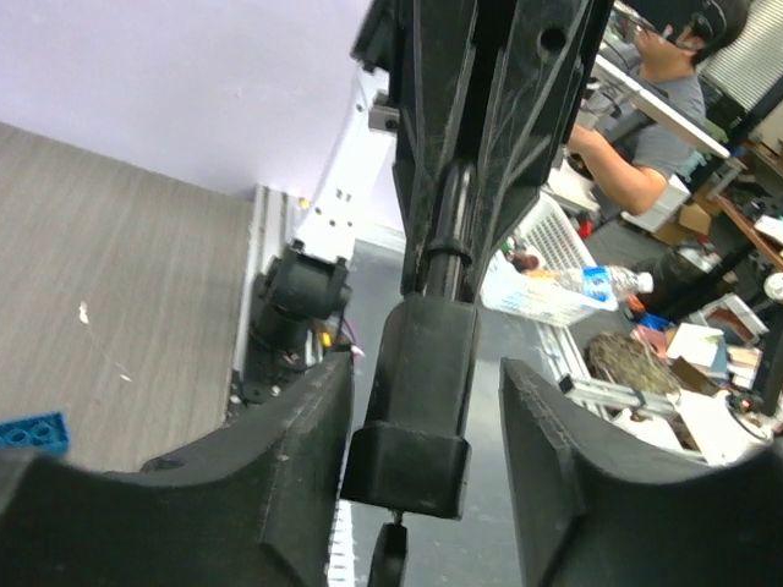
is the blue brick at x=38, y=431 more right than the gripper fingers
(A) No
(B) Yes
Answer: A
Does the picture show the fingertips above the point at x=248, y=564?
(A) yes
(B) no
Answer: A
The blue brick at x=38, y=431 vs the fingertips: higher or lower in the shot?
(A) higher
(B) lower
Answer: B
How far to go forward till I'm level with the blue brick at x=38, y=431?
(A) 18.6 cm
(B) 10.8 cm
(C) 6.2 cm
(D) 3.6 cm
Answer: B
